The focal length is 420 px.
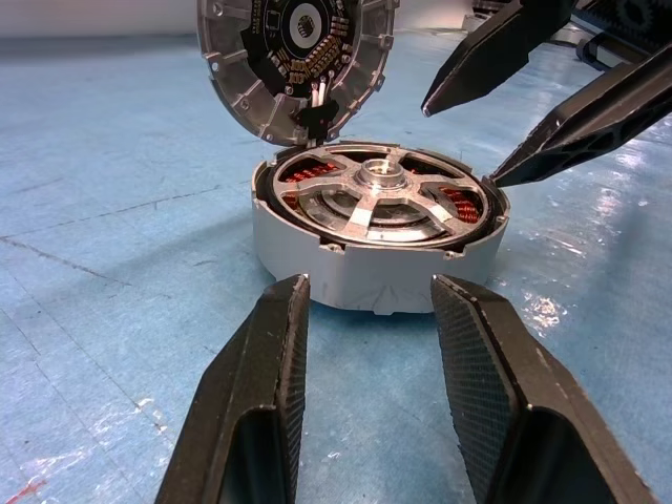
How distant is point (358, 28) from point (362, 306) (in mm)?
111

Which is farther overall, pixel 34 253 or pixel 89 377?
pixel 34 253

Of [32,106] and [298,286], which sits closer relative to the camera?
[298,286]

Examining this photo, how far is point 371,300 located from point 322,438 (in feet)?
0.14

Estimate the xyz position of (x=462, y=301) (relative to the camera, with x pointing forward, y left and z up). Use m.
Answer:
(0.079, -0.024, -0.009)

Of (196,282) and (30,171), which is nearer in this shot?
(196,282)

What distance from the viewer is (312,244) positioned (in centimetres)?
12.3

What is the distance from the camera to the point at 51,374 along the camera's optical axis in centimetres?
11.3

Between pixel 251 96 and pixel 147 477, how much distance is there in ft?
0.39

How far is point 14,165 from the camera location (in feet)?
0.71

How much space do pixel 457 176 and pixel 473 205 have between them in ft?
0.06

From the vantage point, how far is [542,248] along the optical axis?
0.632 feet

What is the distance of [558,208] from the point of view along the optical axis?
230 millimetres

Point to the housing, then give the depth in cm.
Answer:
[368,268], 12.2 cm

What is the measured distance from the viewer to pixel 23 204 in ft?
0.60

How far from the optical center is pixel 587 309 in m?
0.16

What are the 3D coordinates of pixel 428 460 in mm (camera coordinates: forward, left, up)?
(101, -23, -51)

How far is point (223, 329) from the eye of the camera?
13.2cm
